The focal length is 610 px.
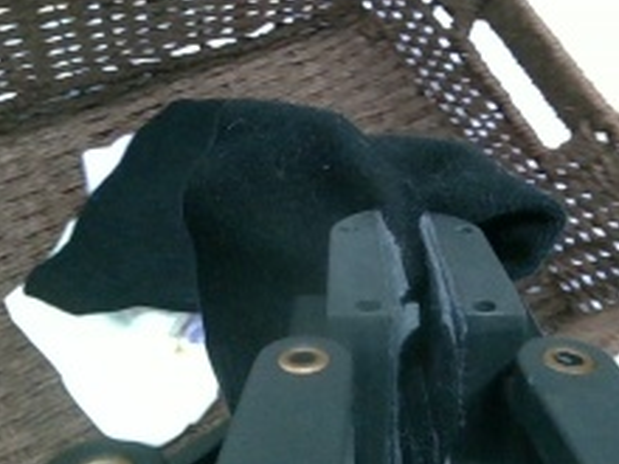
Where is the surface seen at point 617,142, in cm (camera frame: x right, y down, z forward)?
(13.9, -4.1, 26.7)

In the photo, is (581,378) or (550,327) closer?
(581,378)

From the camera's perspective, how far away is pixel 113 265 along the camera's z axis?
0.907 ft

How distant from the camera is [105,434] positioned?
0.984 ft

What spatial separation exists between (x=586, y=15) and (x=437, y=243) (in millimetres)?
420

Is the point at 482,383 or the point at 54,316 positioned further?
the point at 54,316

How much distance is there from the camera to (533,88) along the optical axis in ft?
1.027

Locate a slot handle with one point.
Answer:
(521, 85)

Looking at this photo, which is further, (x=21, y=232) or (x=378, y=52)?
(x=378, y=52)

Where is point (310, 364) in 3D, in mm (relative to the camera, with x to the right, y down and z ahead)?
(0, 15, 70)

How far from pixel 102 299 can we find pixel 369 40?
243 mm

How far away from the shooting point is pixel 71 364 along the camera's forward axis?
0.296 m

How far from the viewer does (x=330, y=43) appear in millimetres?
397

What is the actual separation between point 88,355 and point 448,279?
0.815 feet

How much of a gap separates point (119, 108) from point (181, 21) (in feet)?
0.201

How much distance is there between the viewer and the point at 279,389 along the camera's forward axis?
2.62 inches

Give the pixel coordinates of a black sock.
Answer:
(282, 195)

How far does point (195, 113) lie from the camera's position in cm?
32.5

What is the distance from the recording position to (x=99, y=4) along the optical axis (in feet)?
1.010
